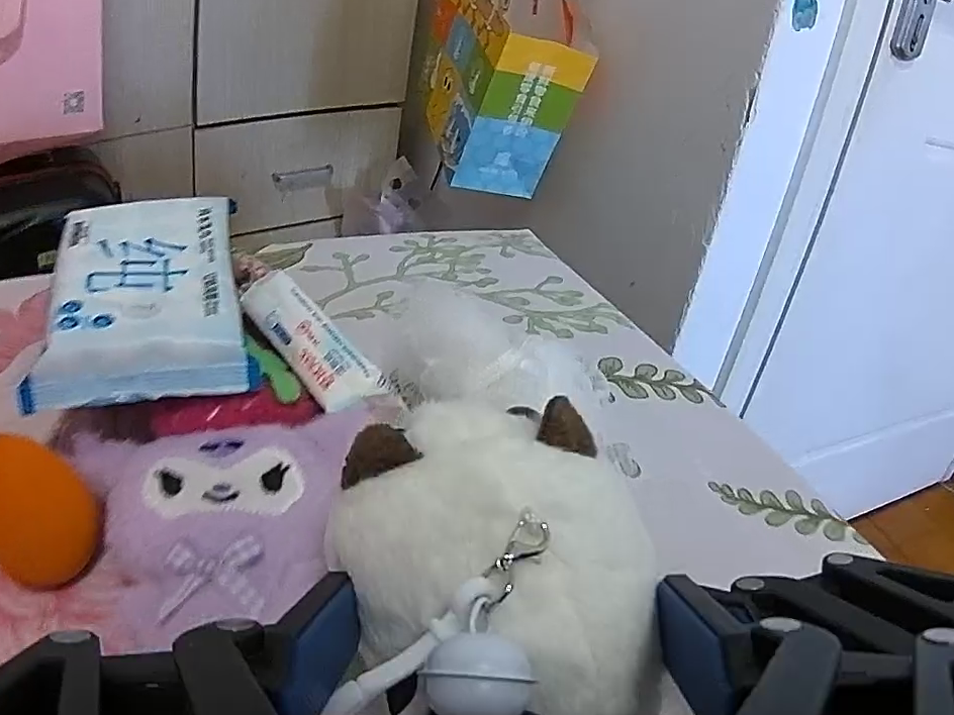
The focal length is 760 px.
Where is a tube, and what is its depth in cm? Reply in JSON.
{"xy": [316, 346], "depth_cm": 26.2}
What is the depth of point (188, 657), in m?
0.092
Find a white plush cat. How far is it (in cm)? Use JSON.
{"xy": [493, 518], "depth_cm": 14.1}
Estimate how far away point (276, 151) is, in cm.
105.8
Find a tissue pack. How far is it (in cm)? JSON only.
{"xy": [150, 306], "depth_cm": 24.4}
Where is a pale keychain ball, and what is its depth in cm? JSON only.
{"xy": [478, 680], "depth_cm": 12.4}
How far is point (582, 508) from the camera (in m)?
0.150
